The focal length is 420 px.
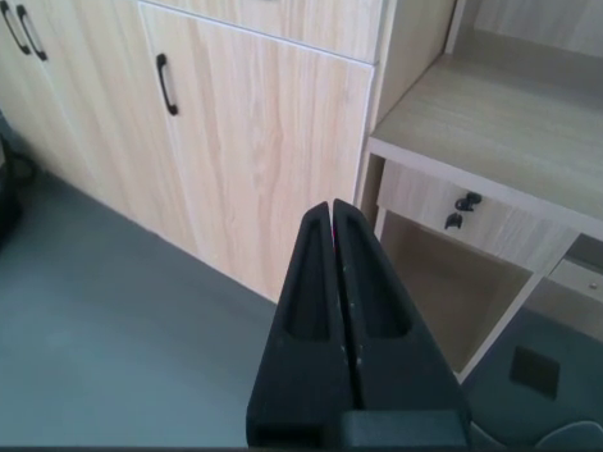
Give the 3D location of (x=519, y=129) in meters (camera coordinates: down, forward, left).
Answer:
(-0.132, 0.589, -0.299)

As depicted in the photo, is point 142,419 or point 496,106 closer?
point 496,106

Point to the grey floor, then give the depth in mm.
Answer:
(72, 342), 899 mm

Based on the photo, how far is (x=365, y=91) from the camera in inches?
20.65

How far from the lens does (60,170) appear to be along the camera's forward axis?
1077mm

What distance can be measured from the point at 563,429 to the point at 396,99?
78.3 centimetres

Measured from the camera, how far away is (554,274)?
1.899ft

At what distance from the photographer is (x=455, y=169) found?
53.7cm

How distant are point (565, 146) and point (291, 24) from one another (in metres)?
0.392

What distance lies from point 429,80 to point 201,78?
1.157 feet

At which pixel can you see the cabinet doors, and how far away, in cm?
(264,137), 65.1 cm

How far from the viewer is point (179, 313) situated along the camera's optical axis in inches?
37.53

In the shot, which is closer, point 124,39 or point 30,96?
point 124,39

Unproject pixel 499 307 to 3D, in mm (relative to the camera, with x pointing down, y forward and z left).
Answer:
(146, 750, -350)

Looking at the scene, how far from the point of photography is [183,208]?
2.941 feet

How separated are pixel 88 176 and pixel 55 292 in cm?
29.1

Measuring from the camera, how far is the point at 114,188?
3.269 ft

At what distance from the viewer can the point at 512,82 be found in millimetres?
668
